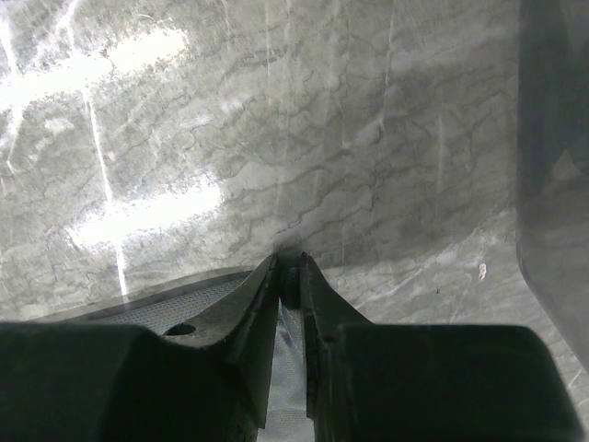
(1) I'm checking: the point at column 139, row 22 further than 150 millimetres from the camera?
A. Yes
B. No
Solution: B
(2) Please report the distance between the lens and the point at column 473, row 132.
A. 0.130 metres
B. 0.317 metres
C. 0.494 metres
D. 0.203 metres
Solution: A
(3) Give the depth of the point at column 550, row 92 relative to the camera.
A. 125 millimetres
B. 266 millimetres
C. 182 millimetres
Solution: A
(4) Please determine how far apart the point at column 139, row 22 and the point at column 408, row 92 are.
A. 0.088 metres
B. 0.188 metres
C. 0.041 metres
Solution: A
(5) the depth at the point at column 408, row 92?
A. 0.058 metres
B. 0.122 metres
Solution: B
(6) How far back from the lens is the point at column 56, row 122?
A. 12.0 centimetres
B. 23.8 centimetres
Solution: A
